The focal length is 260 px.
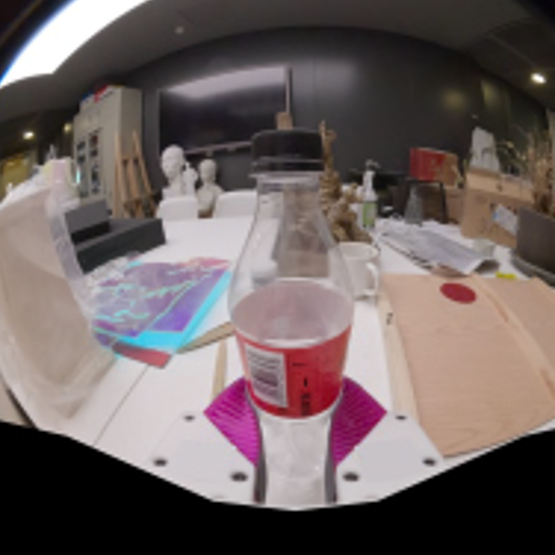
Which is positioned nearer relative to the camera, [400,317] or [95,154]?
[400,317]

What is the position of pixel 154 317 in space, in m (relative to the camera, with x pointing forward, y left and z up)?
(0.402, 0.210, -0.068)

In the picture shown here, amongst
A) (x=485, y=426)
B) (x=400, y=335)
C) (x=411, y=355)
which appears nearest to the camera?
(x=485, y=426)

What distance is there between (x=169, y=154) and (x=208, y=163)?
1.357 ft

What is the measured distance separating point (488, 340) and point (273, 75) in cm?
267.2

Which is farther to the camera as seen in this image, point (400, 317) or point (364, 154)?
point (364, 154)

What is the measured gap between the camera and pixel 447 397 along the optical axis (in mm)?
238

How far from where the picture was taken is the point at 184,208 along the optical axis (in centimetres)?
181.7

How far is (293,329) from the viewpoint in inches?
3.25

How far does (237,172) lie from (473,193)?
2250 millimetres

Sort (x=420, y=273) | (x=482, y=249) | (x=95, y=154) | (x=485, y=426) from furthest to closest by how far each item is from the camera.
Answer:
(x=95, y=154)
(x=482, y=249)
(x=420, y=273)
(x=485, y=426)

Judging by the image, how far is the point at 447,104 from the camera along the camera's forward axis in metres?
1.771

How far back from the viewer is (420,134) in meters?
1.991

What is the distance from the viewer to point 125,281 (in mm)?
542

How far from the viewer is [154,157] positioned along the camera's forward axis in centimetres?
253.5

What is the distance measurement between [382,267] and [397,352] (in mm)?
351

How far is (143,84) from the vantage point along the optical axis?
2.132 meters

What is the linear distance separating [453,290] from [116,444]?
2.138ft

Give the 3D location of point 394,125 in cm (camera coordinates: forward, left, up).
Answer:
(201.8, -111.6, 150.3)

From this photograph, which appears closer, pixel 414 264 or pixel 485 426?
pixel 485 426

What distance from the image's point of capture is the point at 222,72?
2.035 metres

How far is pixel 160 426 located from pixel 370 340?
12.34 inches

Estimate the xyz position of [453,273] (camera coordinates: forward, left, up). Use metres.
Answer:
(0.542, -0.441, 0.011)
